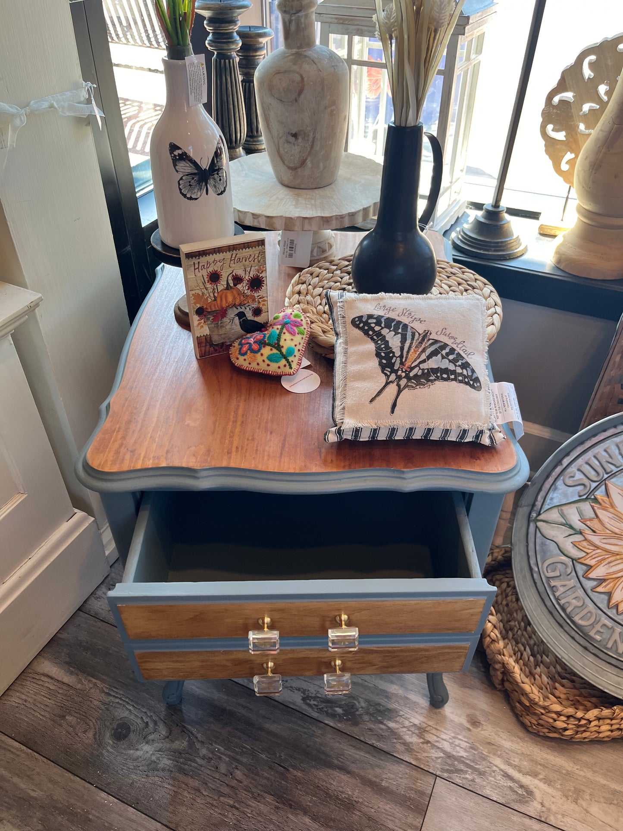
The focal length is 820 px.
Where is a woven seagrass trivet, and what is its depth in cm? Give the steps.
Position in the image: (340, 279)
Opposite edges: (286, 297), (495, 291)
Apparent size = √((495 − 286)² + (297 − 291)²) = 209 px
Actual size ≈ 32.5 cm
Depth = focal length × actual size / apparent size = 820 × 32.5 / 209 = 127.5 cm
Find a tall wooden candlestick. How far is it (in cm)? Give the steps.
Position in the image: (248, 74)
Opposite edges: (251, 152), (252, 26)
Apparent size = √((252 − 251)² + (152 − 26)²) = 126 px
Actual size ≈ 23.2 cm
Depth = focal length × actual size / apparent size = 820 × 23.2 / 126 = 151.0 cm
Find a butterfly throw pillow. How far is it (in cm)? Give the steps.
Position in the image: (411, 368)
Opposite edges: (336, 338), (491, 401)
Apparent size = √((491 − 336)² + (401 − 338)²) = 167 px
Actual size ≈ 21.6 cm
Depth = focal length × actual size / apparent size = 820 × 21.6 / 167 = 106.1 cm
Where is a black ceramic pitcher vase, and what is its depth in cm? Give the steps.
Position in the image: (399, 221)
Opposite edges: (389, 293), (416, 125)
Apparent size = √((416 − 389)² + (293 − 125)²) = 170 px
Actual size ≈ 24.0 cm
Depth = focal length × actual size / apparent size = 820 × 24.0 / 170 = 115.8 cm
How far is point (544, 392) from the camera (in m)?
1.733
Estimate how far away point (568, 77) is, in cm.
144.1
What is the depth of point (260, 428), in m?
1.087
